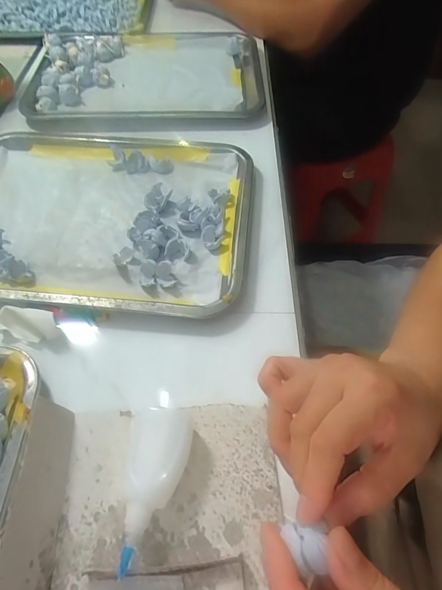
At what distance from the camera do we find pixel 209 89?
0.60m

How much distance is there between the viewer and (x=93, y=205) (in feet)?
1.50

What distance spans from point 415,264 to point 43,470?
2.846ft

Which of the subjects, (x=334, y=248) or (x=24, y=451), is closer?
(x=24, y=451)

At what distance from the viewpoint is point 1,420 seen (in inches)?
11.65

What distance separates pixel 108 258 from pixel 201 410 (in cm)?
19.0

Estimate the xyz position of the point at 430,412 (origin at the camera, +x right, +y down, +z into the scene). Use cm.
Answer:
(11.7, 6.6, 21.6)

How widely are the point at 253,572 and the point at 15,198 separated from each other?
44.9 cm

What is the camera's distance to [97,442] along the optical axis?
301 mm

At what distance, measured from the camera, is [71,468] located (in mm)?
288

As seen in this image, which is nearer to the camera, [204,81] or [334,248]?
[204,81]

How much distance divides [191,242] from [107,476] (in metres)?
0.24

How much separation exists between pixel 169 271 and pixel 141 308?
0.183 ft

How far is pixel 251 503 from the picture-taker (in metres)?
0.28

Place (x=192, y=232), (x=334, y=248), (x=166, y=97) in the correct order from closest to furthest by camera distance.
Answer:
(x=192, y=232) < (x=166, y=97) < (x=334, y=248)

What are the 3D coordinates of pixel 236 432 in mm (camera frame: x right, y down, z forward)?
(12, 108, 306)

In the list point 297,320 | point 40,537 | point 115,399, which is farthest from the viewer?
point 297,320

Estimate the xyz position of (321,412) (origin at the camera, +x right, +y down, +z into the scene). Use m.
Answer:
(0.055, 0.064, 0.210)

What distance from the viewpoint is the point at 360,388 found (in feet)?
0.68

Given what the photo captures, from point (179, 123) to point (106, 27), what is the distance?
1.149 ft

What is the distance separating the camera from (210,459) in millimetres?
294

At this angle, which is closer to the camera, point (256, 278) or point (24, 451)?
point (24, 451)

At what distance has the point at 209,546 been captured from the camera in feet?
0.86
